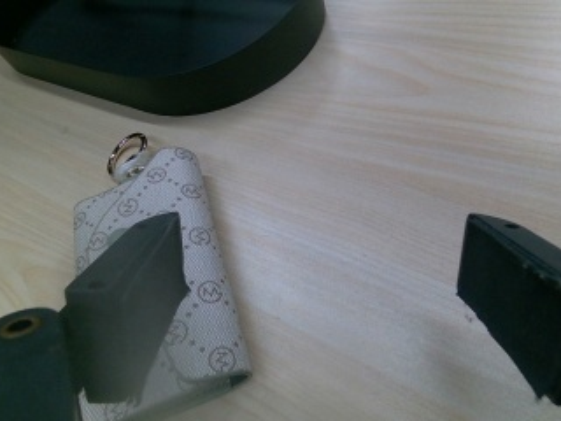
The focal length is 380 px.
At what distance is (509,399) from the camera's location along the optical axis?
0.117 meters

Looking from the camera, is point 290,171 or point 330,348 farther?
point 290,171

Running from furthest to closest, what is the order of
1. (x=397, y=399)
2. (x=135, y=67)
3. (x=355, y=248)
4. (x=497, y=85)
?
(x=135, y=67) → (x=497, y=85) → (x=355, y=248) → (x=397, y=399)

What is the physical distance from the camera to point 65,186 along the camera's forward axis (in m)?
0.221

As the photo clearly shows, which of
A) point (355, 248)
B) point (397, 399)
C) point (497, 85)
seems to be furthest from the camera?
point (497, 85)

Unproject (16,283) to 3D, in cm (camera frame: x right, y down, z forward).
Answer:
(-13.2, 3.7, 19.2)

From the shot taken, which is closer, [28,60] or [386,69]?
[386,69]

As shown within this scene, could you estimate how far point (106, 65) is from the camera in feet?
0.902

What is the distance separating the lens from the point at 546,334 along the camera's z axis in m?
0.067

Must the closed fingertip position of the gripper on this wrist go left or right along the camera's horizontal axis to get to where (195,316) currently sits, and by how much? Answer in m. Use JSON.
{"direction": "left", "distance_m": 0.040}

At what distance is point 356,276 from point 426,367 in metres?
0.040

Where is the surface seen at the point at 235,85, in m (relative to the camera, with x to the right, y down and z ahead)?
(-0.024, -0.069, 0.210)

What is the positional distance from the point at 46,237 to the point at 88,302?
16.8 centimetres

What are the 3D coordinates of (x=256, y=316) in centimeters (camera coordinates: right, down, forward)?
(-0.9, 4.2, 15.2)

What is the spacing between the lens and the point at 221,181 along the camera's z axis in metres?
0.193

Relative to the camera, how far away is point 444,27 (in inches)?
8.25

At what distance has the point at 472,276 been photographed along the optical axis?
0.297 ft

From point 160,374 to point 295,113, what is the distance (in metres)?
0.140

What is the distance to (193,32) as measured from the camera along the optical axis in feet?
0.874

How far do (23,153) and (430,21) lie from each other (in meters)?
0.263

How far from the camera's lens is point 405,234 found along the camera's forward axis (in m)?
0.154

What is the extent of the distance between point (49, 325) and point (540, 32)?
23.8 centimetres

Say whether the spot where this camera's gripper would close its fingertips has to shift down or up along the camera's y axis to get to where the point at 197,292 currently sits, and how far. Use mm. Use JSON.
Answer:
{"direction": "down", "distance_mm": 23}

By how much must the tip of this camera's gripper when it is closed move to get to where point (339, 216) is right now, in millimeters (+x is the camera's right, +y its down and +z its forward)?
(15, -4, 54)

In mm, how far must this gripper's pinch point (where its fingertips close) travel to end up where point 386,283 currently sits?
50

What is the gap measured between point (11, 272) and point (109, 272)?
167mm

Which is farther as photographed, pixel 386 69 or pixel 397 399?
pixel 386 69
